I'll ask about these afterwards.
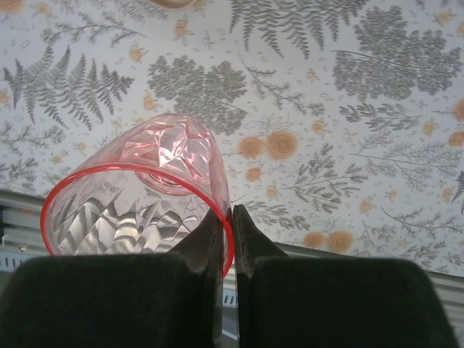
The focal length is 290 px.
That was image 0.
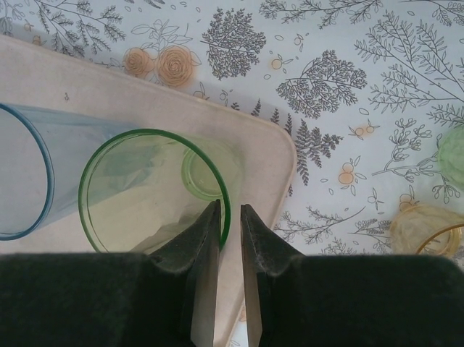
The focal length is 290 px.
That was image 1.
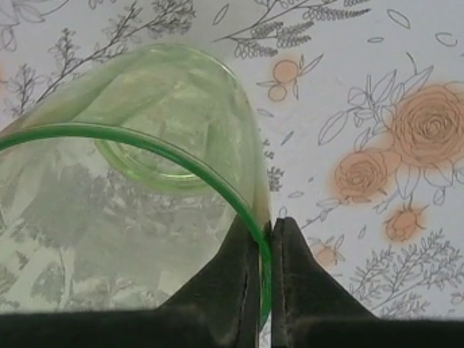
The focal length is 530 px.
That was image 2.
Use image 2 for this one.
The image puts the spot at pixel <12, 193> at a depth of 14.9 centimetres.
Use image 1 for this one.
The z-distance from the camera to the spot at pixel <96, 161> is 14.2 centimetres.
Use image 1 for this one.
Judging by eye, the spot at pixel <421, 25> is 23.1 centimetres from the camera.
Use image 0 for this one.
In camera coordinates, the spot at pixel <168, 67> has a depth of 34.4 centimetres.
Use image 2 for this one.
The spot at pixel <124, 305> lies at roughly 16.0 centimetres from the camera.
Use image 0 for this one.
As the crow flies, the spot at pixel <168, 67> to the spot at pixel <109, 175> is 22.9 centimetres.
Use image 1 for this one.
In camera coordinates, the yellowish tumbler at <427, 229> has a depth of 19.2 centimetres.
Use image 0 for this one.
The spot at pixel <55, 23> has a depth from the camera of 32.6 centimetres.
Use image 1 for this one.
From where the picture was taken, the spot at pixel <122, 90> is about 29.0 centimetres away.
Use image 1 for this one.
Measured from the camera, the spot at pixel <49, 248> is 34.0 centimetres away.
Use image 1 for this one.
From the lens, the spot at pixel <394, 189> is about 25.4 centimetres away.
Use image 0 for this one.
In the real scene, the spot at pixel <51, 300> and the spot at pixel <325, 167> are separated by 38.9 centimetres, point to point.
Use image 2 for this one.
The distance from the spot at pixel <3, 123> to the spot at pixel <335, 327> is 25.2 centimetres.
